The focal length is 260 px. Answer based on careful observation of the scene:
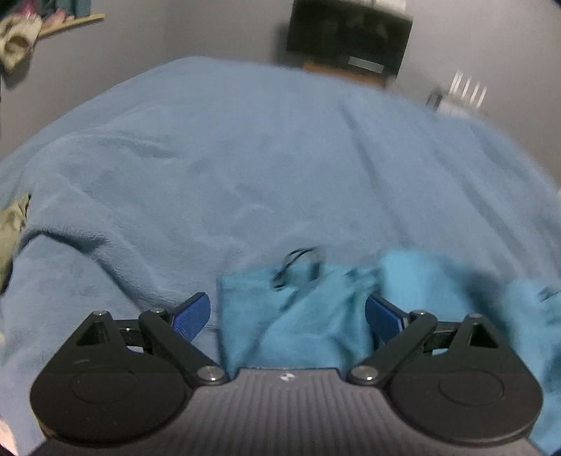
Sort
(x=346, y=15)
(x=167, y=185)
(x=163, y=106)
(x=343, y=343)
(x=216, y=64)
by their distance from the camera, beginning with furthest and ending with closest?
1. (x=346, y=15)
2. (x=216, y=64)
3. (x=163, y=106)
4. (x=167, y=185)
5. (x=343, y=343)

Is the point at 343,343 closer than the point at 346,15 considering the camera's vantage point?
Yes

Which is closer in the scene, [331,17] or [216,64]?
[216,64]

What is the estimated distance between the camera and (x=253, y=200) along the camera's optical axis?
1.140 ft

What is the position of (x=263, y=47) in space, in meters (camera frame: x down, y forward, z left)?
(-1.496, 1.713, 0.152)

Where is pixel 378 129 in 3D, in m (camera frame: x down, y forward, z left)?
(-0.259, 0.586, -0.240)

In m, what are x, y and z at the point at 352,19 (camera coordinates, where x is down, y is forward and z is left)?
(-1.424, 1.252, -0.463)

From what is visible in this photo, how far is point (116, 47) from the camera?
132.2 centimetres

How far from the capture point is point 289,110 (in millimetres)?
572

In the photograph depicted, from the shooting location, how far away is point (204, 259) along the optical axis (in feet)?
0.876

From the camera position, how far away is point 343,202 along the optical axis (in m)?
0.360

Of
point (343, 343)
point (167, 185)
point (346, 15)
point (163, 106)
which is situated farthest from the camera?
point (346, 15)

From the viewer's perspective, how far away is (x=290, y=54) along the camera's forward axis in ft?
5.618

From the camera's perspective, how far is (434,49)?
1324 mm

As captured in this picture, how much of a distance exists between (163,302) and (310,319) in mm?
131

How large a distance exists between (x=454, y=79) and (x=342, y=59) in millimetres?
900

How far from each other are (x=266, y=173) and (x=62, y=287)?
31.3cm

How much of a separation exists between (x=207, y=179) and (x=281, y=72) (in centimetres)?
71.0

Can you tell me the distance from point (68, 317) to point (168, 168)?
0.853 ft

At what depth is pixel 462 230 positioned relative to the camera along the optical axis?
0.383 metres

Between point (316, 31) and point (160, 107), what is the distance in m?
1.496

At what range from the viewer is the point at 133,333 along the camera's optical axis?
84 millimetres

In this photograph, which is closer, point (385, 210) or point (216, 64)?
point (385, 210)
